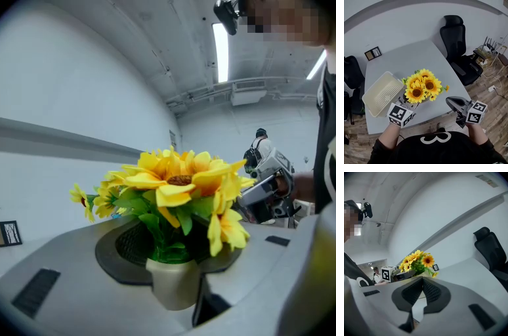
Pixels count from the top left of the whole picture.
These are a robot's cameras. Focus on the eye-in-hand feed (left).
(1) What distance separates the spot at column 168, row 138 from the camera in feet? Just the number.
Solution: 6.7
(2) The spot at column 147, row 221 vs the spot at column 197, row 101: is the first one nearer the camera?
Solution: yes
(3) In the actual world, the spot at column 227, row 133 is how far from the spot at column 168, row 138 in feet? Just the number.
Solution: 5.6
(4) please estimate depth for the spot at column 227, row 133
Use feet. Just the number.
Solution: 7.8
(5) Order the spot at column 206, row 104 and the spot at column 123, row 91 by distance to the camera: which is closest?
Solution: spot at column 123, row 91
